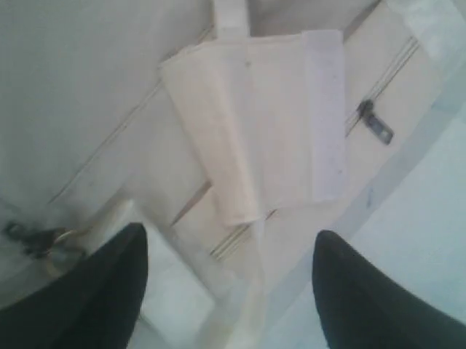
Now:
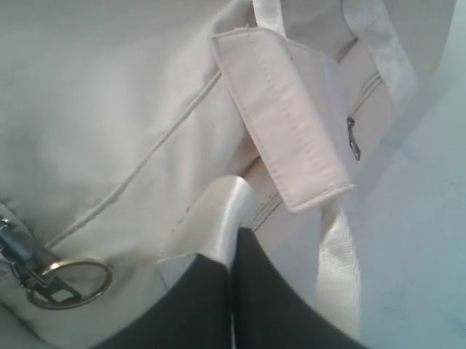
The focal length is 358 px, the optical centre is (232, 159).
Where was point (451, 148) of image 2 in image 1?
out of view
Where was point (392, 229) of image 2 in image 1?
[446, 209]
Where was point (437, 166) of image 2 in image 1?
out of view
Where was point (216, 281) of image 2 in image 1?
on the gripper
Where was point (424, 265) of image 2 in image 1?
out of view
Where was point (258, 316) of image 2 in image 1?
on the gripper
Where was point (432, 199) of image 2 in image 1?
out of view
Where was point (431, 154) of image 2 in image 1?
out of view
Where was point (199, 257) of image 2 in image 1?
on the gripper
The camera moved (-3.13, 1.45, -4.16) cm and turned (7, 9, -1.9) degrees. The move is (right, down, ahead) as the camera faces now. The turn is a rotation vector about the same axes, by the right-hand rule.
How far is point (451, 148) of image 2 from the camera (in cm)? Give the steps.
Match in image 1: out of view, so can't triangulate
Depth ≈ 37.9 cm
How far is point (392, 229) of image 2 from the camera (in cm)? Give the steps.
Match in image 1: (446, 209)
Lens distortion: small
Without the rotation = (446, 209) rotated by (-7, -9, 1.9) degrees = (378, 255)
Shift in y = 255 - 229 = 26 px
Pixels from centre = 255 - 159 = 96 px
Depth = (focal length * move down - pixels from centre * move ahead) / shift = (358 * 1.45 - 96 * (-4.16)) / 26 = (519.1 - (-399.36)) / 26 = 918.46 / 26 = 35.3 cm
